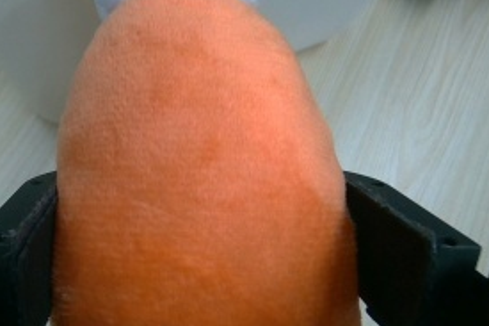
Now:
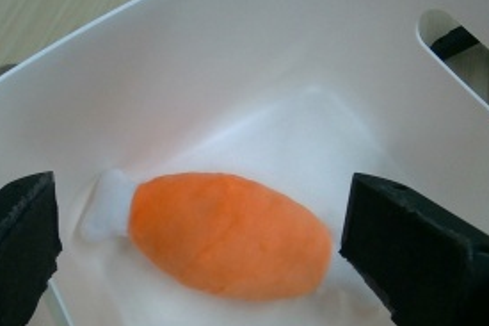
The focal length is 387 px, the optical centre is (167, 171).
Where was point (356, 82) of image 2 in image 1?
out of view
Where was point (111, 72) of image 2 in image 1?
out of view
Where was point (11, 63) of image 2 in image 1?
out of view
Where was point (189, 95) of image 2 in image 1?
out of view
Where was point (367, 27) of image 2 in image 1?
out of view
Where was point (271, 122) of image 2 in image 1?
out of view
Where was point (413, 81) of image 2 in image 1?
out of view
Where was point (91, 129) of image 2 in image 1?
out of view
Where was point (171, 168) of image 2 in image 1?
out of view
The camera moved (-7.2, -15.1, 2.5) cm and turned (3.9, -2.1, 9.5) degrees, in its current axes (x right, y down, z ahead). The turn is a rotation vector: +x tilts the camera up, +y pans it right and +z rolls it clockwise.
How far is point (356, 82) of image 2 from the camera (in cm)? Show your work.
Match in image 1: out of view, so can't triangulate
Estimated depth ≈ 28.0 cm
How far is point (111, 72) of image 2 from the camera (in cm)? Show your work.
Match in image 1: out of view, so can't triangulate
Estimated depth ≈ 19.5 cm
